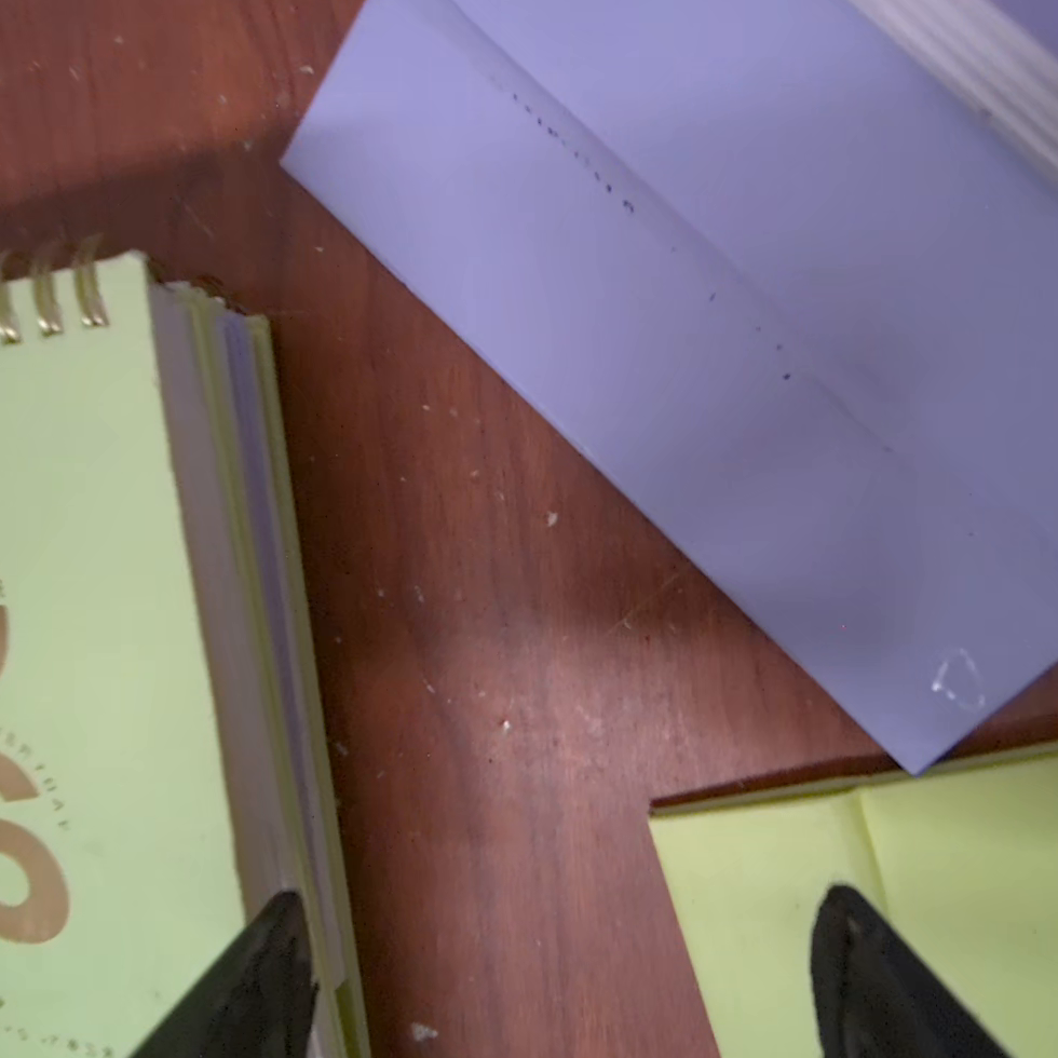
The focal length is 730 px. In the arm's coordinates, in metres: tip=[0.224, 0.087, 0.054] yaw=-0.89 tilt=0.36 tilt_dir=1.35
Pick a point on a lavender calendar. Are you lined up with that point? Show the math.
Lavender calendar: at (803, 312)
Where the gripper would land: (633, 762)
Gap right in the picture ≈ 0.026 m
Gap up in the picture ≈ 0.077 m
Picture right, in the arm's axes = (cos(yaw), sin(yaw)) = (cos(-0.89), sin(-0.89)) = (0.629, -0.777)
Picture up, in the arm's axes = (-sin(yaw), cos(yaw)) = (0.777, 0.629)
Move = gap right · picture right + gap up · picture up = 0.026 · (0.629, -0.777) + 0.077 · (0.777, 0.629) = (0.076, 0.028) m
Goal = tip + move = (0.224, 0.087) + (0.076, 0.028) = (0.300, 0.115) m
Length of the move = √(0.076² + 0.028²) = 0.081 m
Lined up (within 0.02 m)? 0.081 ≥ 0.02, so no
